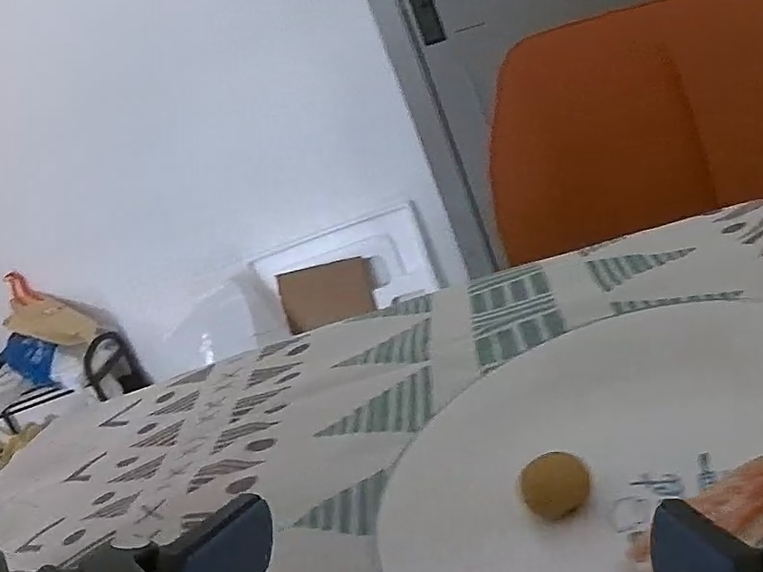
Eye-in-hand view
After spinning the image half a turn, is the small yellow-green fruit at 556,482 on the right-hand side?
no

A crop window starts centred on the image; to move it farther from the small yellow-green fruit at 556,482, should it slide left or right?
left

